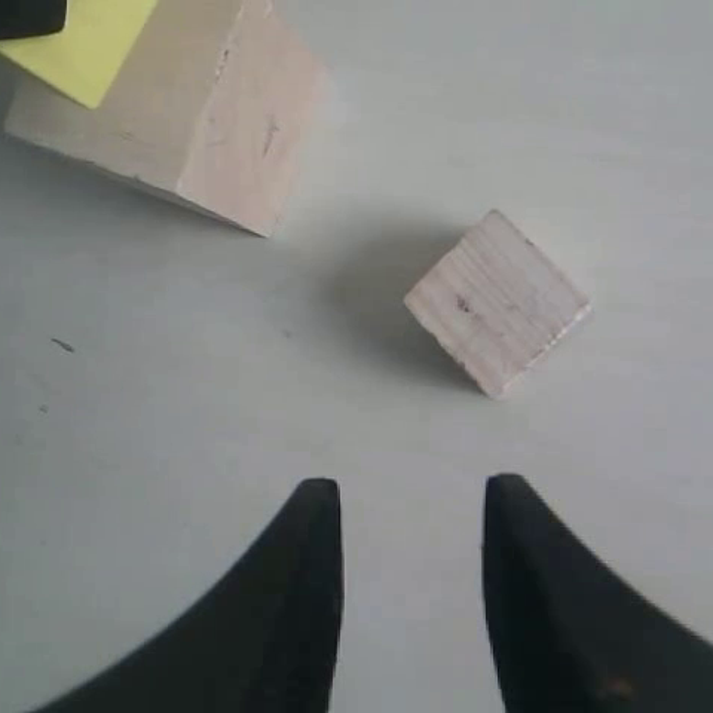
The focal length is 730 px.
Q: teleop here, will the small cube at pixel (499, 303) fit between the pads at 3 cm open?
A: No
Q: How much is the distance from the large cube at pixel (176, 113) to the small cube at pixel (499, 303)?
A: Around 13.4 cm
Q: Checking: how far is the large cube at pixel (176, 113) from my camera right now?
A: Around 26.2 cm
